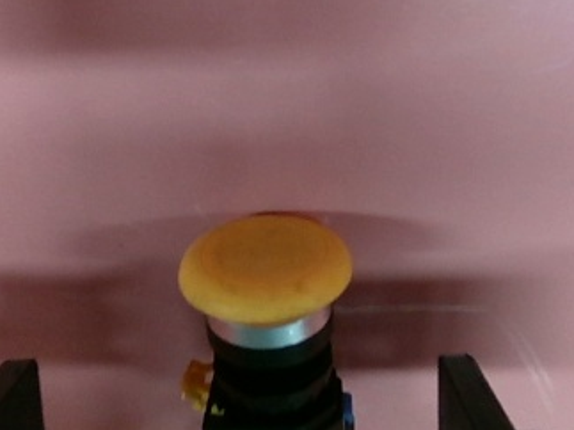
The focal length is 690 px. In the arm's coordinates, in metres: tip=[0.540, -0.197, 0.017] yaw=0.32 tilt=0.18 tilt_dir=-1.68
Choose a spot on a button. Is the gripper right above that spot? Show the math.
Button: at (265, 313)
Spot straight below the gripper: (241, 377)
Gap right in the image ≈ 0.008 m
Gap up in the image ≈ 0.025 m
Image right, in the arm's axes = (cos(yaw), sin(yaw)) = (cos(0.32), sin(0.32)) = (0.949, 0.315)
Image up, in the arm's axes = (-sin(yaw), cos(yaw)) = (-0.315, 0.949)
Move = gap right · image right + gap up · image up = 0.008 · (0.949, 0.315) + 0.025 · (-0.315, 0.949) = (0.000, 0.026) m
New position = tip + move = (0.540, -0.197) + (0.000, 0.026) = (0.540, -0.171) m
Distance to move = √(0.000² + 0.026²) = 0.026 m
Lined up (within 0.02 m)? 0.026 ≥ 0.02, so no
